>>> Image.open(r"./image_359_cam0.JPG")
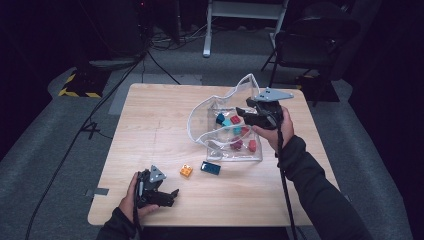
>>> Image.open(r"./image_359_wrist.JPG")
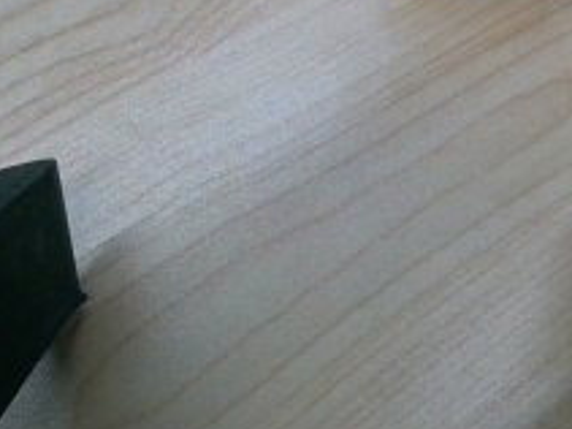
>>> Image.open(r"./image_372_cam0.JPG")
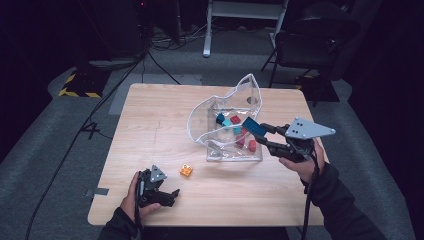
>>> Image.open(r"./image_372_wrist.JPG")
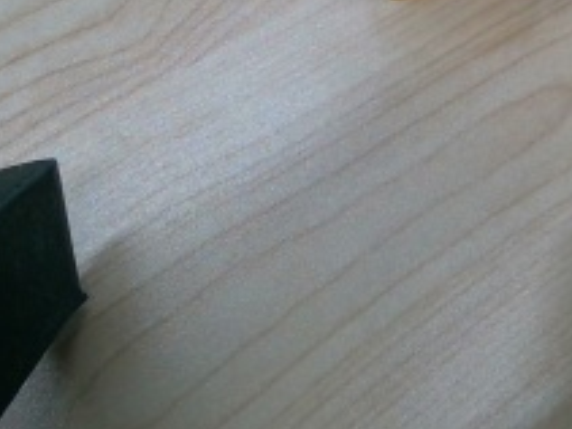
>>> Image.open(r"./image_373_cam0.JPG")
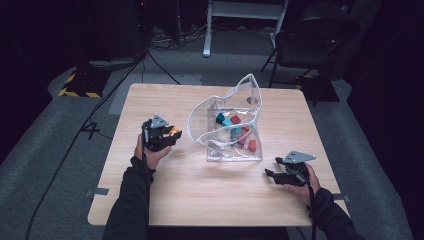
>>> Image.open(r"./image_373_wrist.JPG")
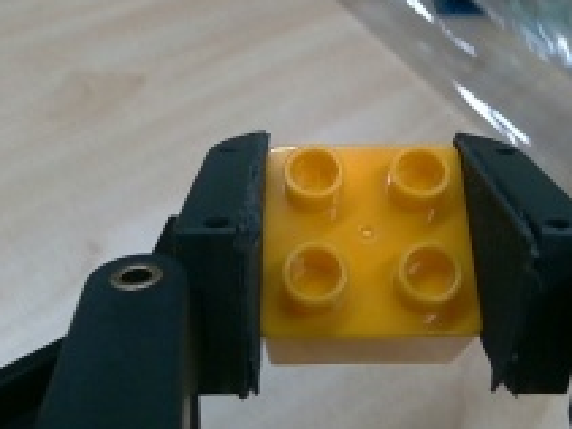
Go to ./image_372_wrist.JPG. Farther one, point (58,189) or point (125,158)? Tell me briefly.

Point (125,158), by depth.

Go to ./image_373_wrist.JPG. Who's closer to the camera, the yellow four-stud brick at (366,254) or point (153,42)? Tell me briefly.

the yellow four-stud brick at (366,254)

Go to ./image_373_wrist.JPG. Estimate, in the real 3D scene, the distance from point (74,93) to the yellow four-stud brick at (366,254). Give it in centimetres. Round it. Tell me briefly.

Close to 17 cm.

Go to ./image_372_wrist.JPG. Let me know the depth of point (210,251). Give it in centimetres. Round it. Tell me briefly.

Roughly 10 cm.

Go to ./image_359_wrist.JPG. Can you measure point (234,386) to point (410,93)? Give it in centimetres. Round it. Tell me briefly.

roughly 6 cm

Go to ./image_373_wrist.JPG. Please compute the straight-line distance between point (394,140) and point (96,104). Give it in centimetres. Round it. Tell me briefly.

Around 11 cm.

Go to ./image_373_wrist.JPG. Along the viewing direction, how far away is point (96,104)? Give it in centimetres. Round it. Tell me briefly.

Roughly 22 cm.

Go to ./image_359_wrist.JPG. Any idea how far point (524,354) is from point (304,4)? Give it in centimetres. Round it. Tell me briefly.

roughly 8 cm

